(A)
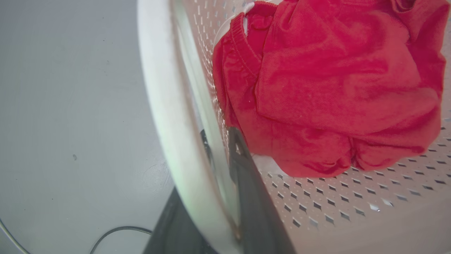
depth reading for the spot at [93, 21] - 34.0 cm.
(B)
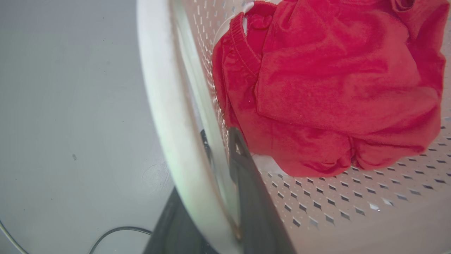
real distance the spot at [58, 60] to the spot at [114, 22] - 15.8 cm.
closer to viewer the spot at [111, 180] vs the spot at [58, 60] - The spot at [111, 180].
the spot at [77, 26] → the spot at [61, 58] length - 8.0 cm.
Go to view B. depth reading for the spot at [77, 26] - 37.7 cm.
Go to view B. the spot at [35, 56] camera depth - 38.1 cm.
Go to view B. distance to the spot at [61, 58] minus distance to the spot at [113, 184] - 6.0 cm.
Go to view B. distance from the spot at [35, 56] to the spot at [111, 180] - 35.9 cm.
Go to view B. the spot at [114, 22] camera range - 37.5 cm.
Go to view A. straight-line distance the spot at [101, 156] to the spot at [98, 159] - 0.7 cm.
